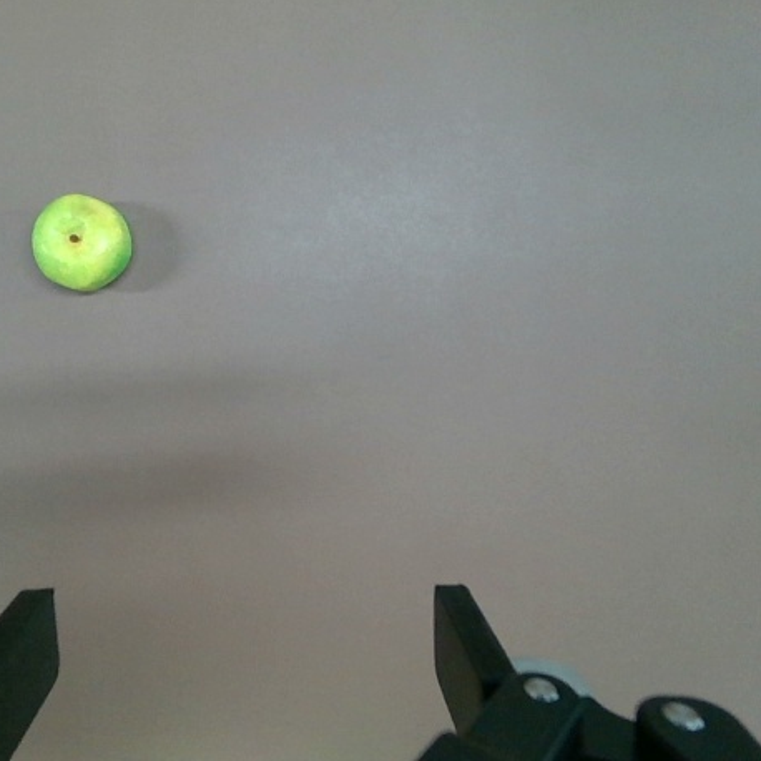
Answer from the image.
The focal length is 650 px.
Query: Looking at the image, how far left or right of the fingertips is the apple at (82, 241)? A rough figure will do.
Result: Looks like 15 cm left.
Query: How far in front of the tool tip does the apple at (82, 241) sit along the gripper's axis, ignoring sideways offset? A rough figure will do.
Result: Still 38 cm.
